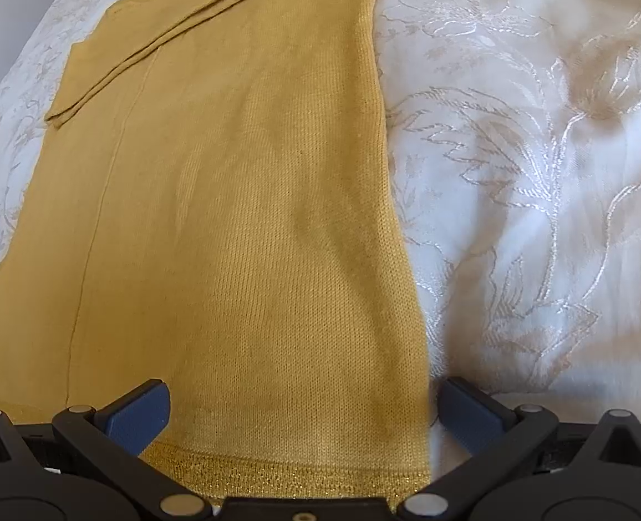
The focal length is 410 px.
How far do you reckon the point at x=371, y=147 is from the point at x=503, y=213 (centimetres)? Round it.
approx 5 cm
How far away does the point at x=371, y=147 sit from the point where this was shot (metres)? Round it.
Estimated at 0.15 m.
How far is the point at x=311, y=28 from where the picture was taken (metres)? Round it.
Close to 0.20 m.
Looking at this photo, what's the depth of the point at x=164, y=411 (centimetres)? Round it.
The camera is 11 cm from the point at x=164, y=411.
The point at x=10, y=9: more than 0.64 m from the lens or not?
yes
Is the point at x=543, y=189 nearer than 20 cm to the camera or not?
yes
